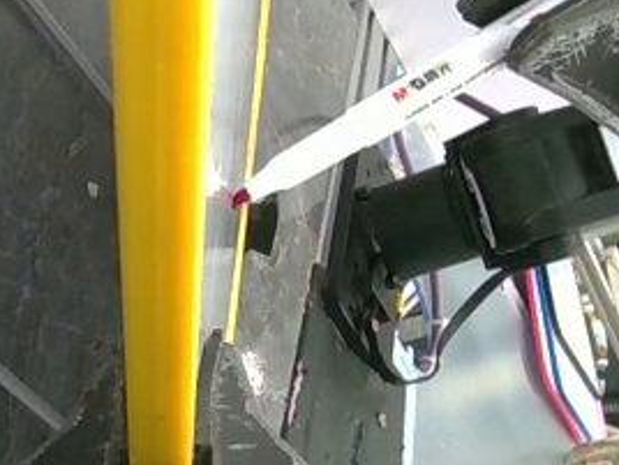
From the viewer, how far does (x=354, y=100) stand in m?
0.69

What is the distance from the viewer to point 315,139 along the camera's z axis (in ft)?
0.68

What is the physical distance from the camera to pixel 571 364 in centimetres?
108.7

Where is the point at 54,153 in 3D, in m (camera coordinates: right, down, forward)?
(-0.094, -0.029, 0.325)

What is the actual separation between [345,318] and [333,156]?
1.024 feet

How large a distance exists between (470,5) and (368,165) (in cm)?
43.2

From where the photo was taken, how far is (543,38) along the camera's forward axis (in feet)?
0.66

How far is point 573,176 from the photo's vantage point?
1.717 feet

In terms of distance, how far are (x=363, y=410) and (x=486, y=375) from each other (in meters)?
0.29

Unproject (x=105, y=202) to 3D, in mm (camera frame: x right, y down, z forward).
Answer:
(-80, -12, 346)

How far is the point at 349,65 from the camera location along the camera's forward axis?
0.72 m

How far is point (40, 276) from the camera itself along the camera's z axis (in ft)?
0.97

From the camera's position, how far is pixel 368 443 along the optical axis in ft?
1.63

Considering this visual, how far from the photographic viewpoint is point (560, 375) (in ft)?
3.25

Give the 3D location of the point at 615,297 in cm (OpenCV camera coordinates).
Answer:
(48.8, 10.6, 154.5)
